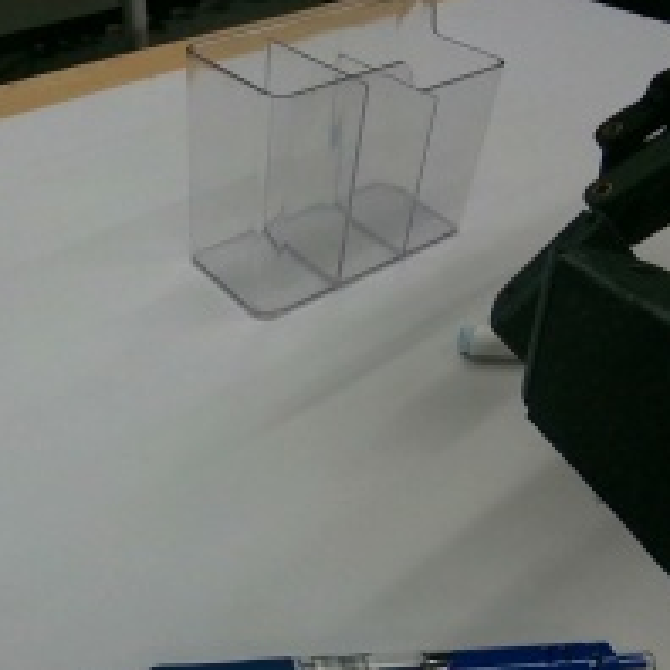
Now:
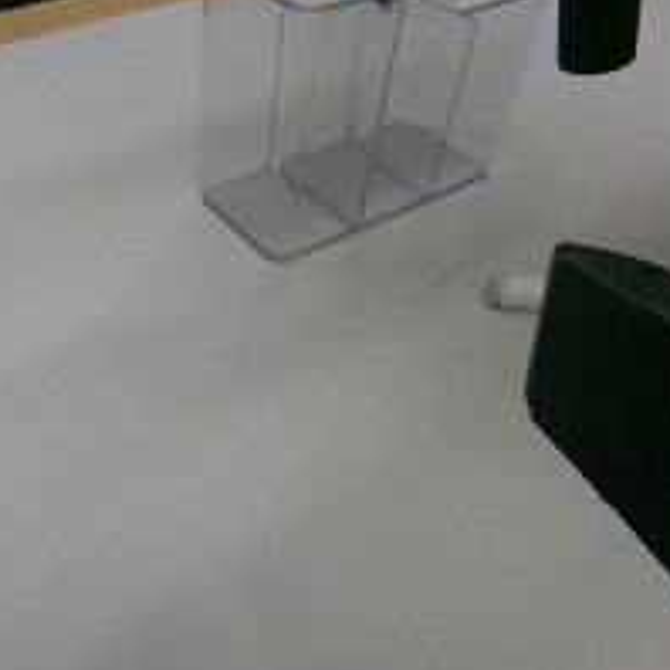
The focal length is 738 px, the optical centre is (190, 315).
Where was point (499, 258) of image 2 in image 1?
[468, 310]
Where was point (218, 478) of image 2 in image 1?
[211, 522]
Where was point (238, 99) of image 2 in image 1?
[222, 171]
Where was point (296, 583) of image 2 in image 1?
[284, 617]
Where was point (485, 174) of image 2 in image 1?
[455, 230]
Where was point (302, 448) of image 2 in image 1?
[289, 491]
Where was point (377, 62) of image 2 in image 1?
[346, 136]
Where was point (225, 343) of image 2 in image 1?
[216, 395]
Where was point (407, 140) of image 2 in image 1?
[380, 203]
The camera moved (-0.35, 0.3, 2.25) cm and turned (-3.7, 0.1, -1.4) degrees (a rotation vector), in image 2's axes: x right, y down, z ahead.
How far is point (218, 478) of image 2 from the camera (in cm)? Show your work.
Same point in image 1: (211, 522)
Lens distortion: small
Without the rotation = (211, 522) rotated by (3.7, -0.1, 1.4) degrees = (205, 472)
Disparity in x = 205 - 218 = -13 px
Pixels from centre = 205 - 190 = 15 px
Depth = (focal length * move right - pixels from centre * move ahead) / disparity = (738 * (-0.35) - 15 * 2.25) / (-13) = (-258.3 - 33.75) / (-13) = -292.05 / (-13) = 22.5 cm
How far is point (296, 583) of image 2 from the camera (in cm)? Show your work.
Same point in image 1: (284, 617)
Lens distortion: small
Without the rotation = (284, 617) rotated by (3.7, -0.1, 1.4) degrees = (274, 565)
Disparity in x = 274 - 296 = -22 px
Pixels from centre = 274 - 190 = 84 px
Depth = (focal length * move right - pixels from centre * move ahead) / disparity = (738 * (-0.35) - 84 * 2.25) / (-22) = (-258.3 - 189) / (-22) = -447.3 / (-22) = 20.3 cm
